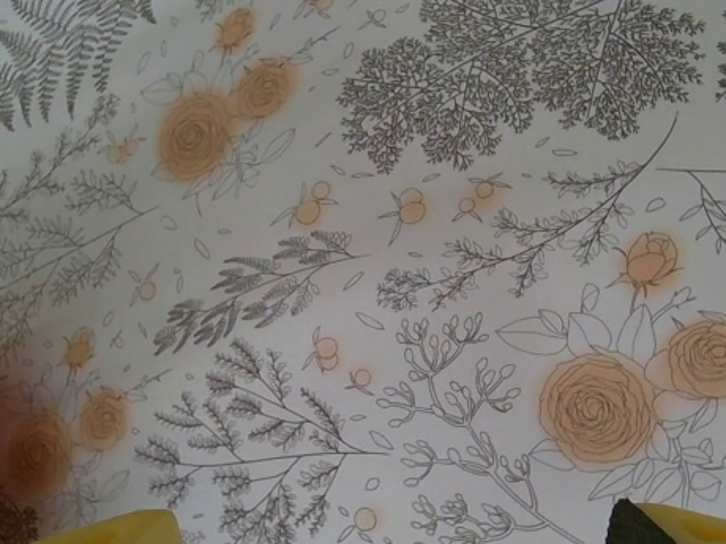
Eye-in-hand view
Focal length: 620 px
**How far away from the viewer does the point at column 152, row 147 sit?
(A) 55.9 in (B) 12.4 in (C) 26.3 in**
B

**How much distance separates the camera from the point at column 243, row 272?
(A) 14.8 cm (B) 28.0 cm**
B

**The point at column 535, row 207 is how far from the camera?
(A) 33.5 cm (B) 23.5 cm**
B

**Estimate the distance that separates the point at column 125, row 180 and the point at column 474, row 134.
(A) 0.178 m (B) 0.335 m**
A

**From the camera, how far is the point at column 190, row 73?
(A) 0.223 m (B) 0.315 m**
B

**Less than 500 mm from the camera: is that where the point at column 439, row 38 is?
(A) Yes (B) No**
A

